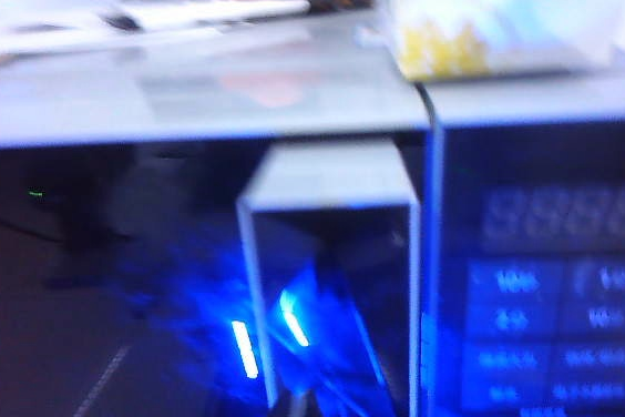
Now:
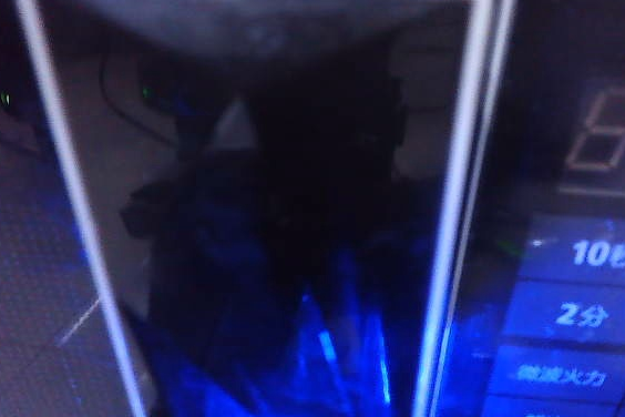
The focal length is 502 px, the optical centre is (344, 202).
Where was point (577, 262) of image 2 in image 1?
[502, 290]
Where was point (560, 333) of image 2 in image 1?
[499, 331]
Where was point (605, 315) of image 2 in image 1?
[524, 317]
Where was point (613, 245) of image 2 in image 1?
[521, 276]
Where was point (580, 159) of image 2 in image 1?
[490, 229]
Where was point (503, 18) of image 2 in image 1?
[434, 163]
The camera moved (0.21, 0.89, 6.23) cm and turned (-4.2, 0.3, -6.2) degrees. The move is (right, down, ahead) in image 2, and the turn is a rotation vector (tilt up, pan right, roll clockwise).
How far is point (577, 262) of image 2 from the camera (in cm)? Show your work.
Same point in image 1: (502, 290)
Lens distortion: small
Without the rotation = (502, 290) rotated by (4.2, -0.3, 6.2) degrees = (489, 269)
Disparity in x = 489 - 577 = -88 px
Pixels from centre = 489 - 344 = 145 px
Depth = (focal length * move right - pixels from centre * move ahead) / disparity = (502 * 0.21 - 145 * 6.23) / (-88) = (105.42 - 903.35) / (-88) = -797.93 / (-88) = 9.1 cm
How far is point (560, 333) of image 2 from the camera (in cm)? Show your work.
Same point in image 1: (499, 331)
Lens distortion: small
Without the rotation = (499, 331) rotated by (4.2, -0.3, 6.2) degrees = (481, 308)
Disparity in x = 481 - 560 = -79 px
Pixels from centre = 481 - 344 = 137 px
Depth = (focal length * move right - pixels from centre * move ahead) / disparity = (502 * 0.21 - 137 * 6.23) / (-79) = (105.42 - 853.51) / (-79) = -748.09 / (-79) = 9.5 cm
